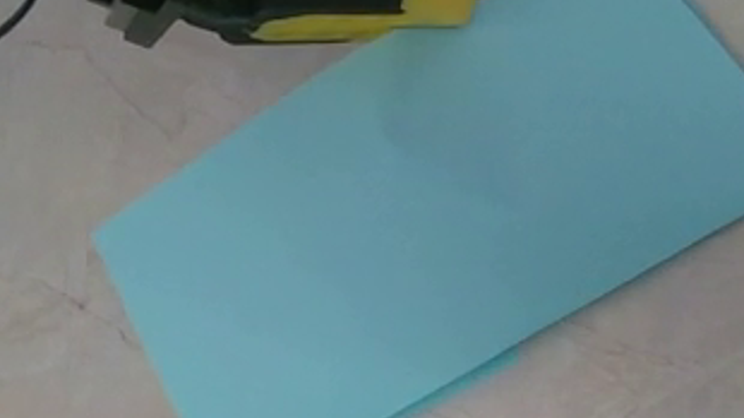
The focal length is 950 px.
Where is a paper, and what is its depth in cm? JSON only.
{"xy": [466, 181], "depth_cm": 29.1}
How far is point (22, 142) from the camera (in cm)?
35.5
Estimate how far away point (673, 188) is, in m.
0.269
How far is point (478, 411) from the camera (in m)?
0.273
